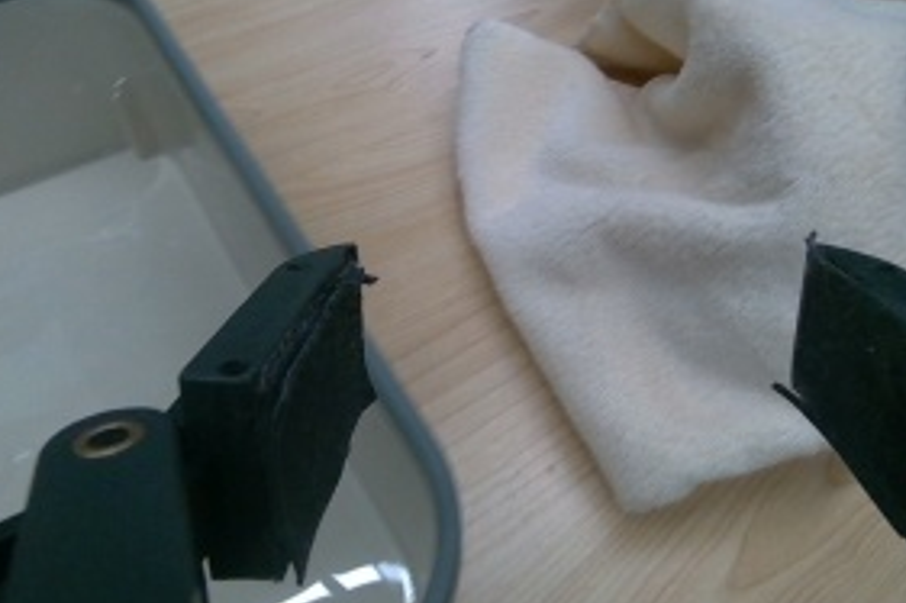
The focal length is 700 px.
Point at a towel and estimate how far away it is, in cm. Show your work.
Pixel: (727, 204)
Opposite edges: (529, 347), (905, 3)
Size in the image = √((905 − 529)² + (347 − 3)²) = 510 px
Actual size ≈ 20.0 cm
Distance from the camera = focal length × actual size ÷ size in the image = 700 × 20.0 ÷ 510 = 27.5 cm
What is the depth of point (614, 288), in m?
0.275
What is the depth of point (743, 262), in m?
0.247
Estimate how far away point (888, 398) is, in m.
0.080
